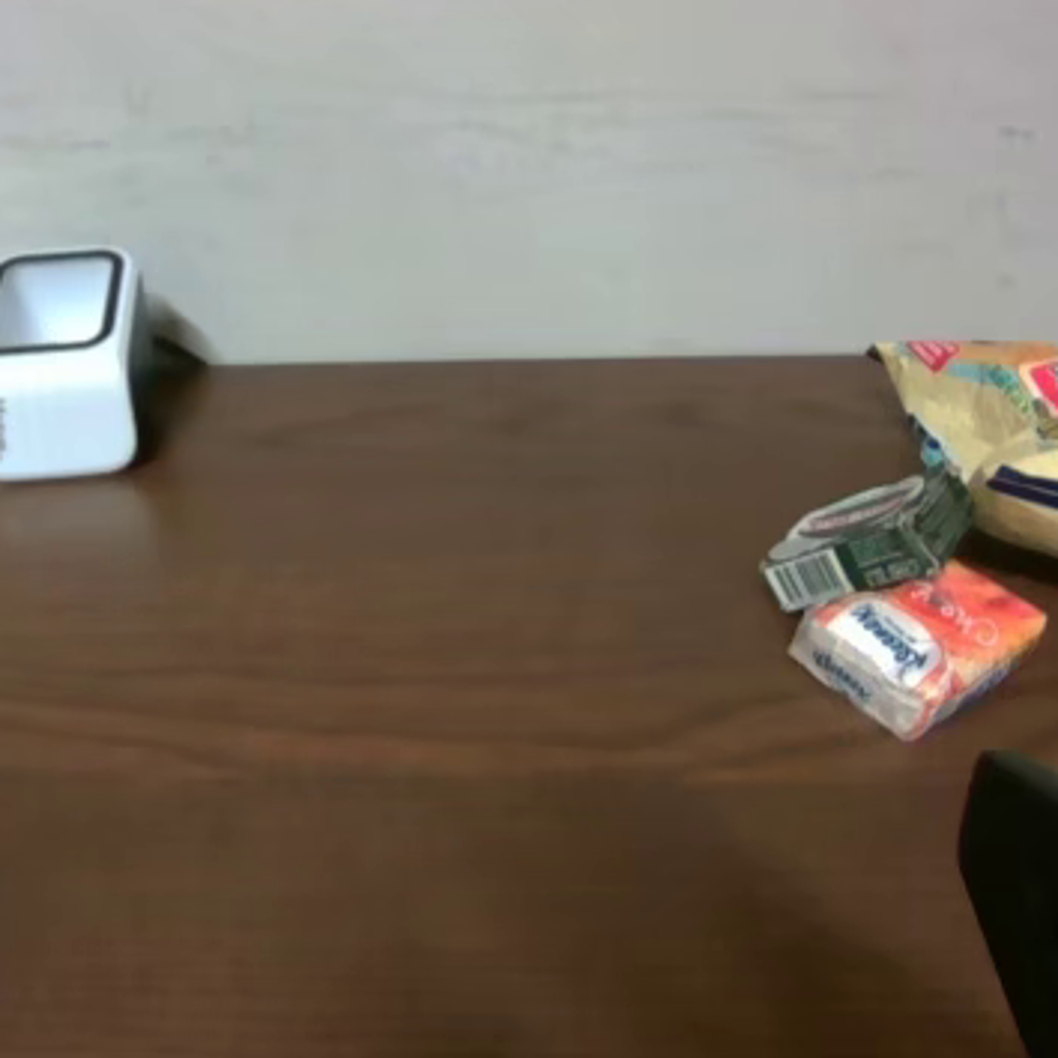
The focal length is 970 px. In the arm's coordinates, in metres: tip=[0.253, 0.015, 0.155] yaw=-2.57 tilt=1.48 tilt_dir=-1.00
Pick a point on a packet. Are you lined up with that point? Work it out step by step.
Packet: pixel (913, 650)
Where the gripper would land if lowered vertically: below the image
Gap right in the image ≈ 0.156 m
Gap up in the image ≈ 0.195 m
Image right, in the arm's axes = (cos(yaw), sin(yaw)) = (cos(-2.57), sin(-2.57)) = (-0.841, -0.541)
Image up, in the arm's axes = (-sin(yaw), cos(yaw)) = (0.541, -0.841)
Move = gap right · image right + gap up · image up = 0.156 · (-0.841, -0.541) + 0.195 · (0.541, -0.841) = (-0.026, -0.248) m
Target = tip + move = (0.253, 0.015) + (-0.026, -0.248) = (0.227, -0.233) m
Length of the move = √((-0.026)² + (-0.248)²) = 0.249 m
Lined up (within 0.02 m)? 0.249 ≥ 0.02, so no
